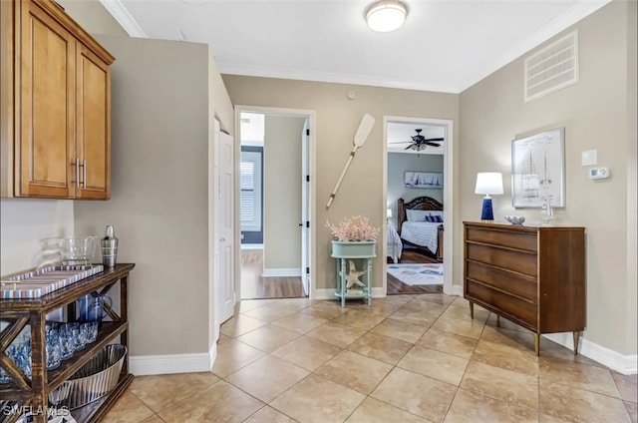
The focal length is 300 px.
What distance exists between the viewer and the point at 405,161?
8.99 m

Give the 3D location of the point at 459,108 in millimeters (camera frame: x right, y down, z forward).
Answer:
(1913, -1409, 4160)

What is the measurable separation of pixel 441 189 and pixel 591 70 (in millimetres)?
6946

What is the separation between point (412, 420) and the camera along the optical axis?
1.67 m

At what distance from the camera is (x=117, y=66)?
6.81 feet

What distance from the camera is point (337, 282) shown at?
3818 mm

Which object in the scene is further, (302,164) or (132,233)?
(302,164)

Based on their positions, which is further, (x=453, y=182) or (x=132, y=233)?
(x=453, y=182)

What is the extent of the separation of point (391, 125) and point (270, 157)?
8.24ft

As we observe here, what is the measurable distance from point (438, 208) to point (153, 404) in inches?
333

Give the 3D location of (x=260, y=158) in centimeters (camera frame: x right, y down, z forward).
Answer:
(-160, -147, 838)

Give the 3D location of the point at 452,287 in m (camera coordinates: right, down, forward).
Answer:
(1.79, 1.03, 4.10)

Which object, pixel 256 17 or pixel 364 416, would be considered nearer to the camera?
pixel 364 416

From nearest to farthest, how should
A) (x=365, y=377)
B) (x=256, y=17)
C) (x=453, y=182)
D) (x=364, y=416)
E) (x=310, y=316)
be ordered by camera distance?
(x=364, y=416) → (x=365, y=377) → (x=256, y=17) → (x=310, y=316) → (x=453, y=182)

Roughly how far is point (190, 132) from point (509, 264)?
9.18ft

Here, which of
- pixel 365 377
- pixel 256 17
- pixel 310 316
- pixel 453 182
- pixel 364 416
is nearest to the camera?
pixel 364 416

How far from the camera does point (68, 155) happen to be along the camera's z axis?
158 cm

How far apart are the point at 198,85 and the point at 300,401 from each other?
2204 mm

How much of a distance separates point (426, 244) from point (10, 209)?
679 cm

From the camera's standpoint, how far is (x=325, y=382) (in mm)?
2035

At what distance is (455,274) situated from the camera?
411cm

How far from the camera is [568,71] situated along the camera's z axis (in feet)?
8.44

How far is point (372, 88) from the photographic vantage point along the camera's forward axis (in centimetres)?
395
